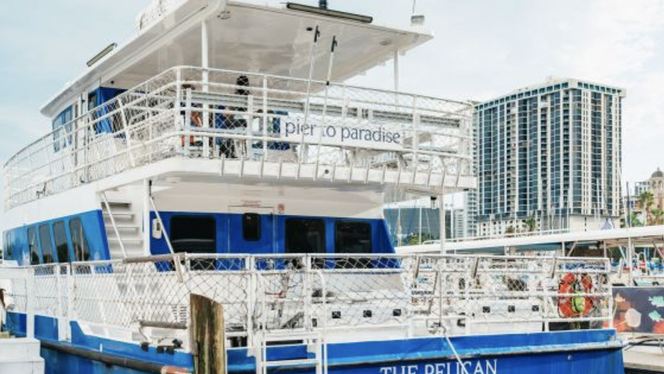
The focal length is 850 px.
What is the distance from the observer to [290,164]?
36.2 ft

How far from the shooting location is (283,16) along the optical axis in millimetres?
11610

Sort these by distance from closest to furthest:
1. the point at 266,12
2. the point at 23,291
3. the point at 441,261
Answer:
the point at 441,261, the point at 266,12, the point at 23,291

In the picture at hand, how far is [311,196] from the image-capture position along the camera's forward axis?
1249 centimetres

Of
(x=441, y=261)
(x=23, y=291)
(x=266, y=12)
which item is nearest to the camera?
(x=441, y=261)

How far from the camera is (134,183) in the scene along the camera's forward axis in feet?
37.2

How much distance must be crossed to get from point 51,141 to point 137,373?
663cm

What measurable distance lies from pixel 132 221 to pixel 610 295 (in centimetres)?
645

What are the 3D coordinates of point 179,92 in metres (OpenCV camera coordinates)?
(-1.83, -1.13, 10.08)

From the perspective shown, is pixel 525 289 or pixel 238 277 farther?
pixel 525 289

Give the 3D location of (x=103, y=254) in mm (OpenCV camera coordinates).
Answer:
(-3148, 931, 11521)

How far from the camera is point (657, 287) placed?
56.1ft

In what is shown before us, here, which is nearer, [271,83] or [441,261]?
[441,261]

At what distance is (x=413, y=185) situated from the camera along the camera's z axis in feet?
39.9

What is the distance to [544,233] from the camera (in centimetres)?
3650

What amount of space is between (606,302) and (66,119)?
10.4 meters

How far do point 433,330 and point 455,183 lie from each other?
10.7ft

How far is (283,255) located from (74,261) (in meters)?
5.68

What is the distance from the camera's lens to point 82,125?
41.6 ft

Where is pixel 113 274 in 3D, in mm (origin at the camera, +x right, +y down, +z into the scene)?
(-2483, 991, 9505)

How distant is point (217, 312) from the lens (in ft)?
25.0

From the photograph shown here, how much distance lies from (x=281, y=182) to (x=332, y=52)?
222cm

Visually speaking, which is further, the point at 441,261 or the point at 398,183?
the point at 398,183
